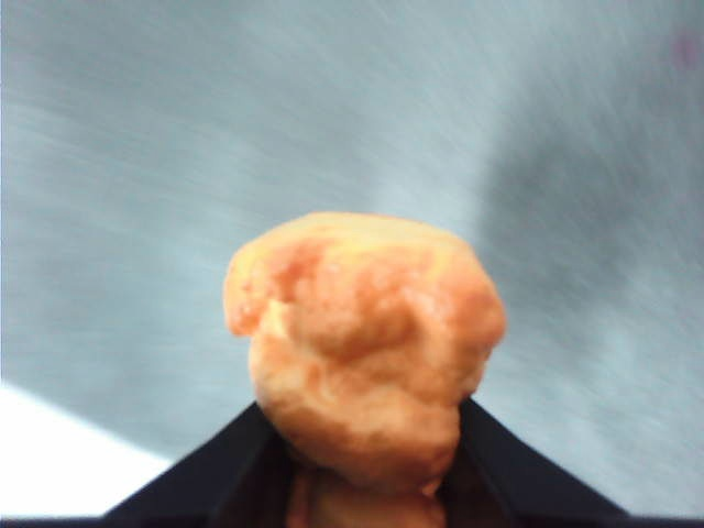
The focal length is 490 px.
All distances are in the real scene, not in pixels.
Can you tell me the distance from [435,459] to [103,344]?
25.9 centimetres

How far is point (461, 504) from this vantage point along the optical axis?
3.50 inches

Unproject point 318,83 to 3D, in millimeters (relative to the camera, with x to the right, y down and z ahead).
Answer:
(-21, -88, 243)

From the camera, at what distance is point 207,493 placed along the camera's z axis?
0.071 meters

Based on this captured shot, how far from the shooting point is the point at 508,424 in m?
0.224

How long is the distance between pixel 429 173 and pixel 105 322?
199 mm

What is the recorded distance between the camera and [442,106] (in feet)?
0.747

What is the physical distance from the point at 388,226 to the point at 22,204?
0.285m

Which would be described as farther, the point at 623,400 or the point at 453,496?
the point at 623,400

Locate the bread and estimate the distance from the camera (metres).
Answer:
(363,342), 0.078 metres

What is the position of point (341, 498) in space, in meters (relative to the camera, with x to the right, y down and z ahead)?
(-0.003, 0.040, 0.084)

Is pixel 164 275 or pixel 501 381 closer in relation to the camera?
pixel 501 381

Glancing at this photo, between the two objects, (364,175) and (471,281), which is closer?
(471,281)

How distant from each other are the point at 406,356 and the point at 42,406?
300mm

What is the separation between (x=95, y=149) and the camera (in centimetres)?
27.8

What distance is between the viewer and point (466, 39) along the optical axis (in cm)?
22.3

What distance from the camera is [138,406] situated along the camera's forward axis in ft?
0.912

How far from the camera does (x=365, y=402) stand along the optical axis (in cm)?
7.7
